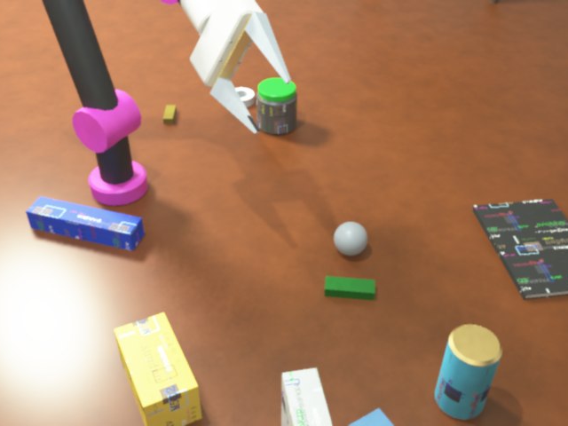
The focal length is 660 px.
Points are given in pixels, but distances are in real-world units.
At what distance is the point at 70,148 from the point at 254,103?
1.368 feet

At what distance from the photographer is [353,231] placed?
1090mm

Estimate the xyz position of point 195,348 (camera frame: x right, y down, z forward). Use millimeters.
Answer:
(-129, 198, 968)

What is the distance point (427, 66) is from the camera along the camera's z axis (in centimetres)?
166.5

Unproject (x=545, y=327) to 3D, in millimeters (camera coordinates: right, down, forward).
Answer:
(399, 174, 1006)

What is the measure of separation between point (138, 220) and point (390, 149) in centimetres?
55.0

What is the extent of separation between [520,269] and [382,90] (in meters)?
0.631

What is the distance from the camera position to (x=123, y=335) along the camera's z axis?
893 mm

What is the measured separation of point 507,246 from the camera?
1.131 metres

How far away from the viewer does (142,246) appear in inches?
44.76

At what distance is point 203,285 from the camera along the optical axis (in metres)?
1.067

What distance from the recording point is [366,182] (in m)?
1.285

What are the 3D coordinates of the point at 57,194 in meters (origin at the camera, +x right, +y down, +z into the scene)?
(-0.426, -0.034, 1.244)

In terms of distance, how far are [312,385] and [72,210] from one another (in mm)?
621

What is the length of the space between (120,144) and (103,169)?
63 mm

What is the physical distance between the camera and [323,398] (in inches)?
27.42

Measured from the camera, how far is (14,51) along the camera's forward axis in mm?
1697

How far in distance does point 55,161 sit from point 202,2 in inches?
20.03
